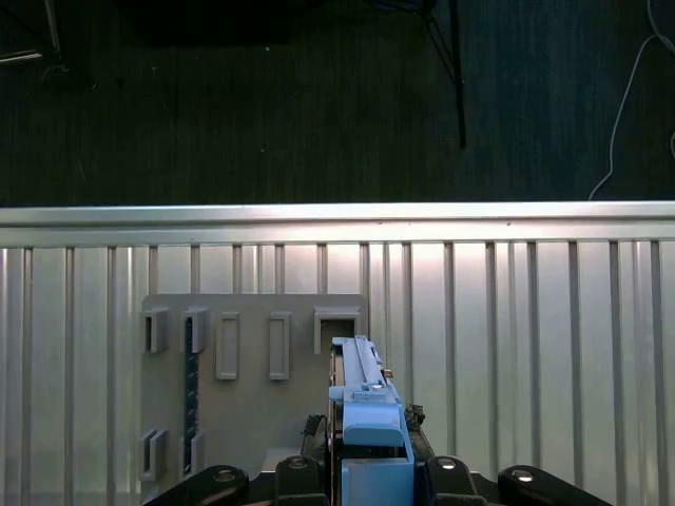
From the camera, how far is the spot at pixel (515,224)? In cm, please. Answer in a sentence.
The spot at pixel (515,224) appears at a camera distance of 39.5cm.
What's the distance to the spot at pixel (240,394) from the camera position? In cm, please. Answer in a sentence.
The distance between the lens and the spot at pixel (240,394) is 37.7cm.
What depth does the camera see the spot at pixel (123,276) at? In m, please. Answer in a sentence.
From where the picture was taken, the spot at pixel (123,276) is about 0.389m away.
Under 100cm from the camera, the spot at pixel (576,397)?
yes
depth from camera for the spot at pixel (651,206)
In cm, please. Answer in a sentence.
From where the picture was taken, the spot at pixel (651,206) is about 39.5cm away.
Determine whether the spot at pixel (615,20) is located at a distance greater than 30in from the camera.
yes
